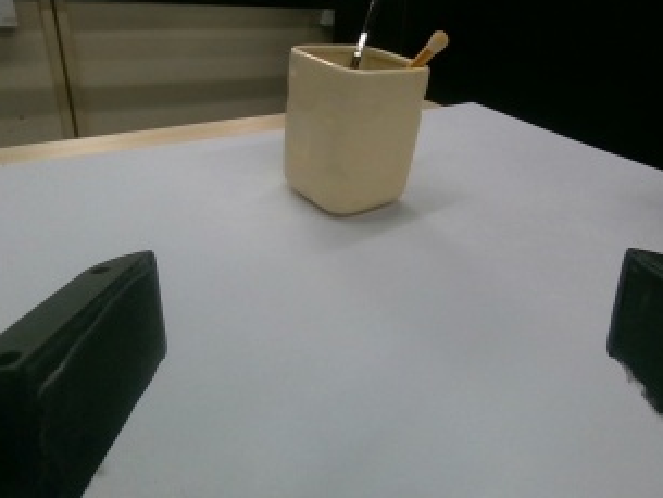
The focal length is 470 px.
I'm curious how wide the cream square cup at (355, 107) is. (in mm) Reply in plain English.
From the image, the width of the cream square cup at (355, 107) is estimated at 98 millimetres.
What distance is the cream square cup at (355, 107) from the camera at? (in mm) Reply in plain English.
The cream square cup at (355, 107) has a depth from the camera of 311 millimetres.
